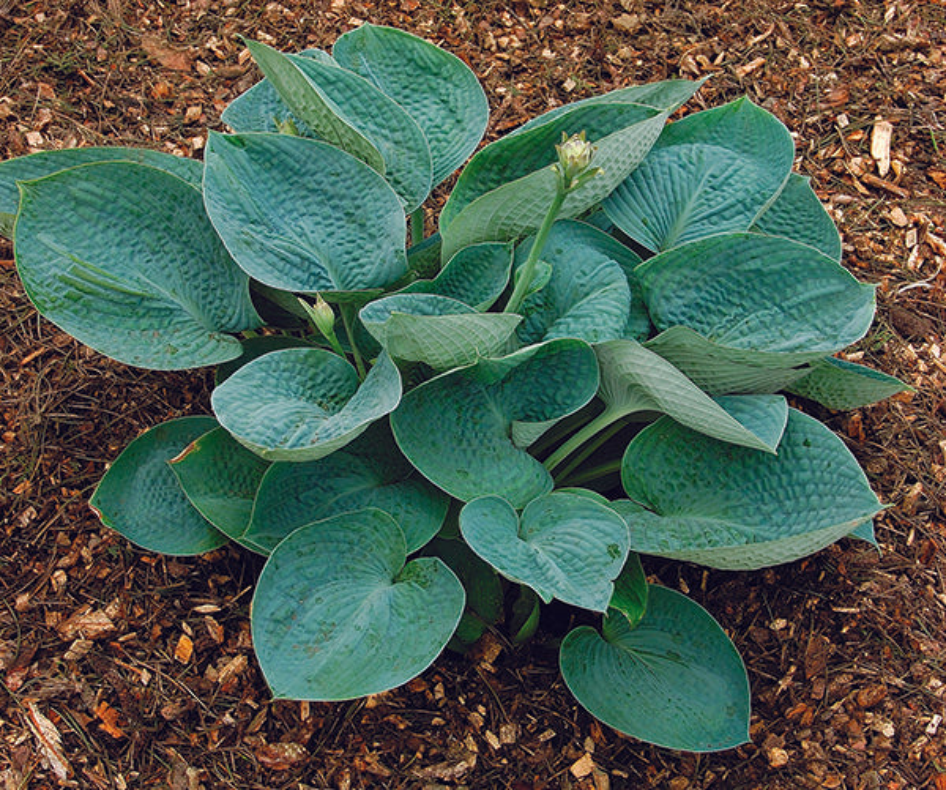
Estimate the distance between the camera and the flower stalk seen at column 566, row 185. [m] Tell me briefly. Approximately 1.11 meters.
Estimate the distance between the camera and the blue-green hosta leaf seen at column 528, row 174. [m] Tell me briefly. Approximately 1.33 meters.
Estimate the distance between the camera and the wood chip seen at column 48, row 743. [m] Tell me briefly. Approximately 1.34 meters.
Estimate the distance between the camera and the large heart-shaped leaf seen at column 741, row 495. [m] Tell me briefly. Approximately 1.28 meters.
